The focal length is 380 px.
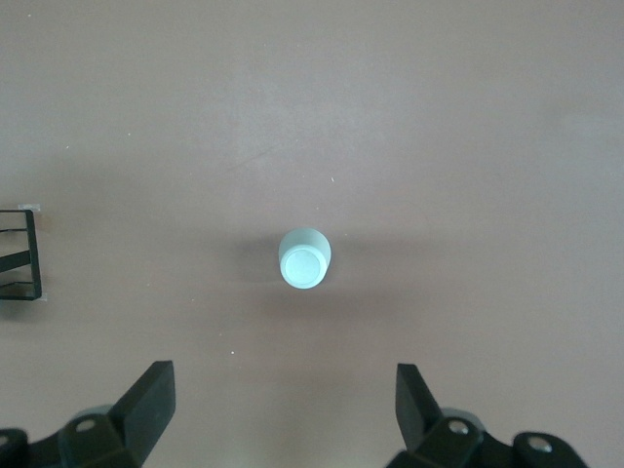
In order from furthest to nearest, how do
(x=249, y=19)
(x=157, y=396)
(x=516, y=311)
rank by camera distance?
(x=516, y=311)
(x=249, y=19)
(x=157, y=396)

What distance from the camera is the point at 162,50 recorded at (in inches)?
19.61

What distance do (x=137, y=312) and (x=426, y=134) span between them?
19.29 inches

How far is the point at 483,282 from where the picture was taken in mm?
554

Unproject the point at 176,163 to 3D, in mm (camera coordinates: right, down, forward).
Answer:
(-191, -100, 523)

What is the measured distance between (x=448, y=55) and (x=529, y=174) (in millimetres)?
200

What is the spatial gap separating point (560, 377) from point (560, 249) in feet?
0.672

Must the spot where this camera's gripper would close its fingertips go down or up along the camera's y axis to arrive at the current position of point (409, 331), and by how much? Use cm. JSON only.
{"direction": "down", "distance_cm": 8.4}

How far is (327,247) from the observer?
1.720 feet

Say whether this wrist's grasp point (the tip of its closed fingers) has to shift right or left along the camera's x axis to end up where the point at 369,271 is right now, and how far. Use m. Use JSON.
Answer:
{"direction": "right", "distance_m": 0.090}

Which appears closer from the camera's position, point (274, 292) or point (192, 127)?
point (192, 127)

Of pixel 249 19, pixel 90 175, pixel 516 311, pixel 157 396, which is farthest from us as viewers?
pixel 516 311

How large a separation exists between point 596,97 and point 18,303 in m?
0.876

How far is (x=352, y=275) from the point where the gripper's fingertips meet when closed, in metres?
0.393

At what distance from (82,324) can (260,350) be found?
270 mm

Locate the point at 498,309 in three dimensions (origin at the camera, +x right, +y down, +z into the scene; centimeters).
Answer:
(27.5, 11.1, 56.0)

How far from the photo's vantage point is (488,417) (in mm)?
590

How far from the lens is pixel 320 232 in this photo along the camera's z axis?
54.1 centimetres

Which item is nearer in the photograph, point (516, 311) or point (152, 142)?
point (152, 142)

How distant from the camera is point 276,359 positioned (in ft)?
1.875

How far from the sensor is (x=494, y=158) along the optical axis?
0.524m

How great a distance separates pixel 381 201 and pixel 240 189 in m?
0.199

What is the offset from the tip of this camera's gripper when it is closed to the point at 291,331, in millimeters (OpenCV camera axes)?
(-24, 83, 401)

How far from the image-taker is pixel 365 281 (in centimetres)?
55.3

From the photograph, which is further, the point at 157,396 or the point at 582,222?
the point at 582,222

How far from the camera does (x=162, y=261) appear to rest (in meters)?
0.546

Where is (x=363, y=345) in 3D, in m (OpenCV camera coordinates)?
(0.073, 0.166, 0.569)
